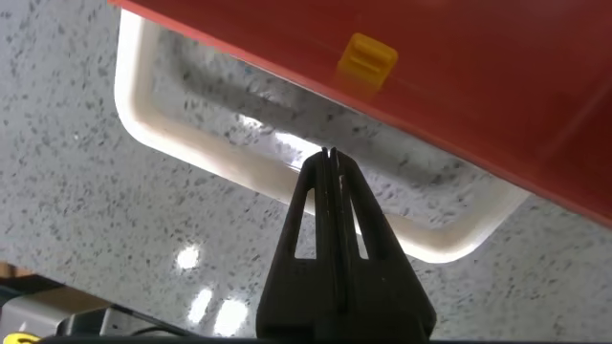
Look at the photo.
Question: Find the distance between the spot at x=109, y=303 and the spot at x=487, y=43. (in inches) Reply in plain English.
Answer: Approximately 15.1 in.

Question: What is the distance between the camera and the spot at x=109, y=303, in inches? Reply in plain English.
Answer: Approximately 12.4 in.

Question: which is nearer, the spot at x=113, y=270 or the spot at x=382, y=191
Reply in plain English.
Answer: The spot at x=382, y=191, by the look of it.

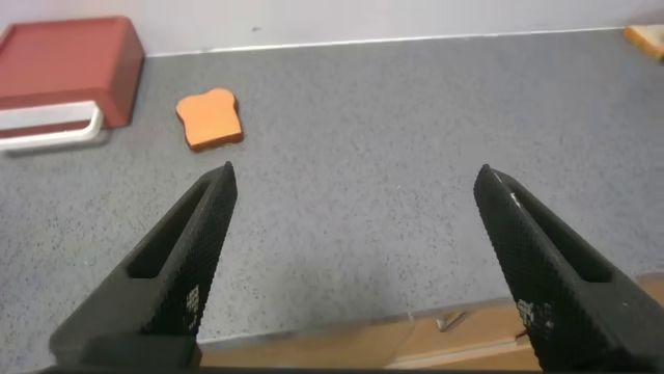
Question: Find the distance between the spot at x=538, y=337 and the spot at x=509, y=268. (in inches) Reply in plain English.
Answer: Approximately 0.8 in.

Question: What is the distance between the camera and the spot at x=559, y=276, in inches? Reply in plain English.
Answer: Approximately 3.0 in.

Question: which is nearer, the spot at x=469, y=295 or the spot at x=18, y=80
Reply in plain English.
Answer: The spot at x=469, y=295, by the look of it.

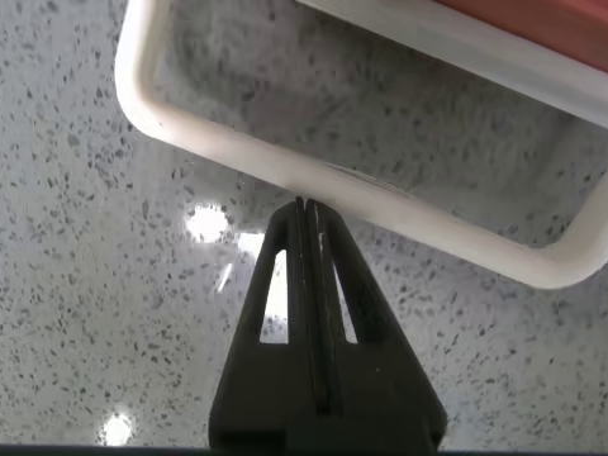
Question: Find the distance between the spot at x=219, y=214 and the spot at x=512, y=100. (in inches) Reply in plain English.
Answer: Approximately 4.6 in.

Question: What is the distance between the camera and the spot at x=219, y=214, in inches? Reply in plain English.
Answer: Approximately 6.5 in.

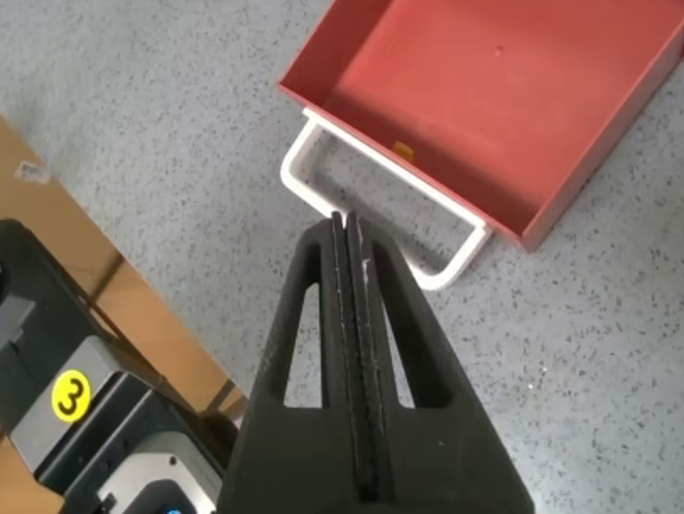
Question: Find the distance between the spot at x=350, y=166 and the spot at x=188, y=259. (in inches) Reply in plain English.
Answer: Approximately 6.4 in.

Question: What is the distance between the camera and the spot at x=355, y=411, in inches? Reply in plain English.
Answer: Approximately 3.0 in.

